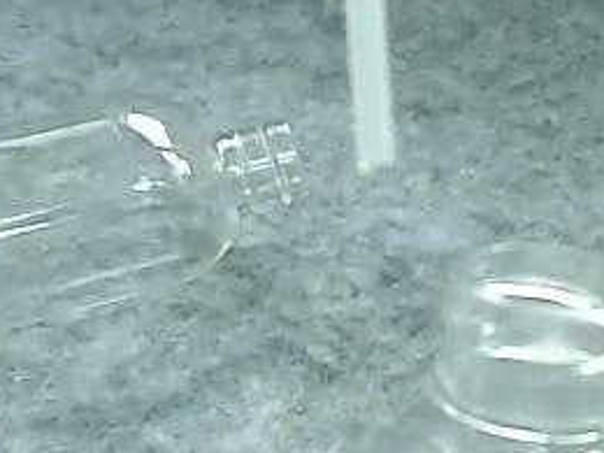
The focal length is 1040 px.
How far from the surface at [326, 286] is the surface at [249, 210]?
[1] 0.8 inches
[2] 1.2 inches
[2] 1.2 inches
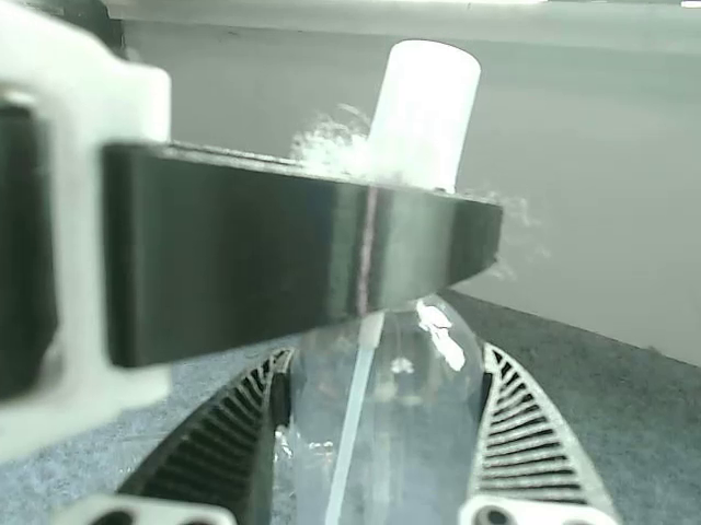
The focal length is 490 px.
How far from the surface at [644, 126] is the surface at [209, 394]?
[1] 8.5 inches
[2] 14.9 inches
[2] 14.9 inches
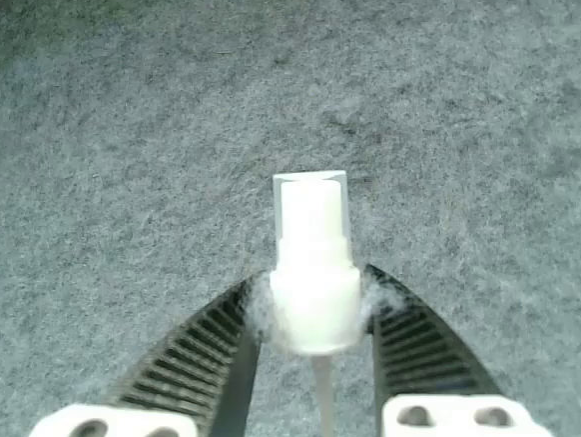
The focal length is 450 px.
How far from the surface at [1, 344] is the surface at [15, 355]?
0.4 inches.
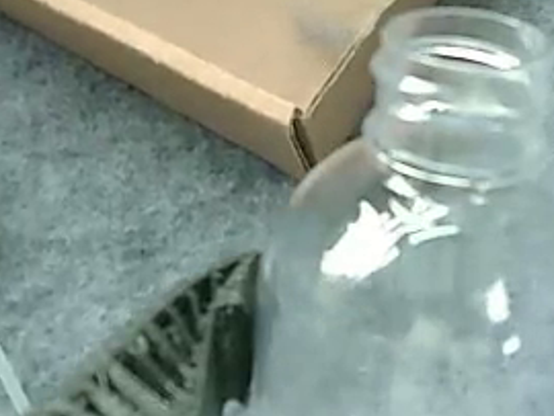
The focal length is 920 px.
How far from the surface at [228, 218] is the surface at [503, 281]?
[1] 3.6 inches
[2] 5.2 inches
[2] 5.2 inches
